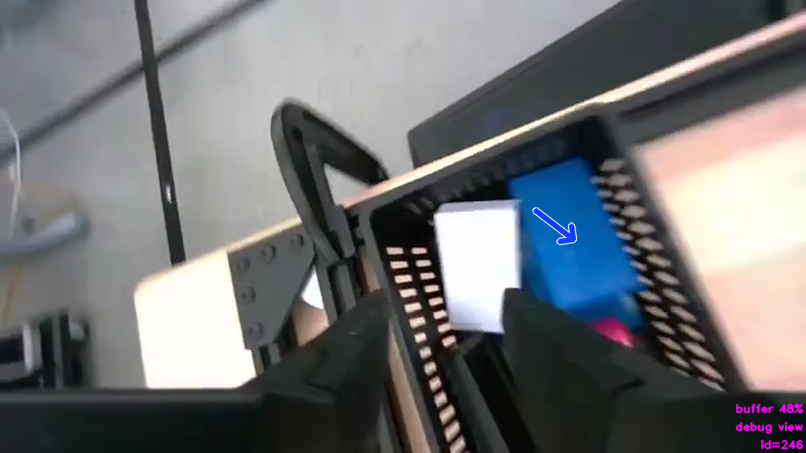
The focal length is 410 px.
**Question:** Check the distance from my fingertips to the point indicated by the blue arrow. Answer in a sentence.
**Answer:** Distance from the claw tips to the point indicated by the blue arrow is estimated at 8.3 centimeters.

